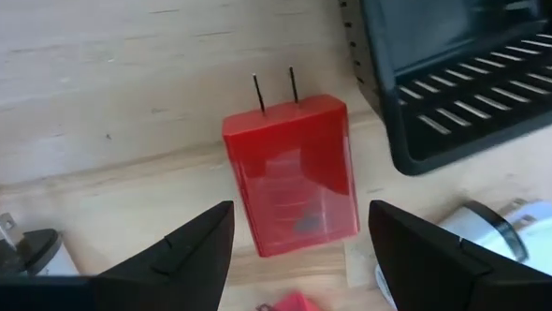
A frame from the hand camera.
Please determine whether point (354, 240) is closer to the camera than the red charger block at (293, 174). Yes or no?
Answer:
No.
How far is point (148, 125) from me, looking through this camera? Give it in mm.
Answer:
Estimated at 124 millimeters.
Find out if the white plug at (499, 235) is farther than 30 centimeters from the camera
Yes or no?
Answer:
No.
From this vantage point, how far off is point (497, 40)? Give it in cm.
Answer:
Estimated at 12.9 centimeters.
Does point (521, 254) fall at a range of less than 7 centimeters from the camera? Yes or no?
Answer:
No.
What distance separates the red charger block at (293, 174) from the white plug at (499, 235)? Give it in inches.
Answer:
Straight line: 4.1 inches.
